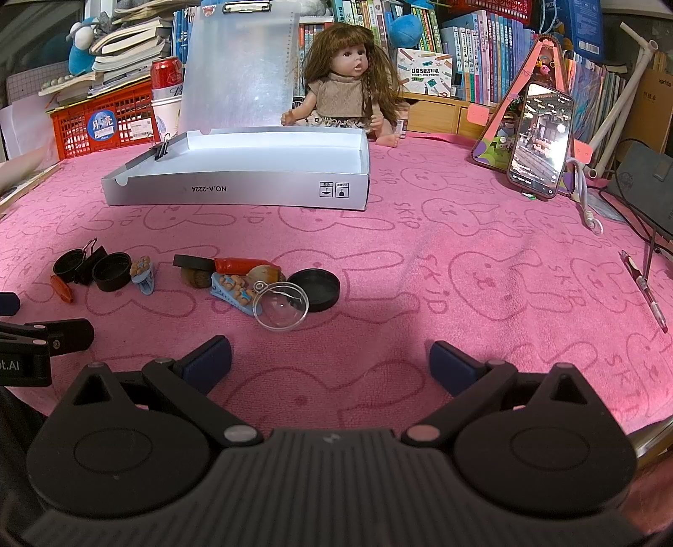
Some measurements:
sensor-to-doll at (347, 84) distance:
49.1 cm
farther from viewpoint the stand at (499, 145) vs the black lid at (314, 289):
the stand
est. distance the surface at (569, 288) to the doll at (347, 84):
47.7 cm
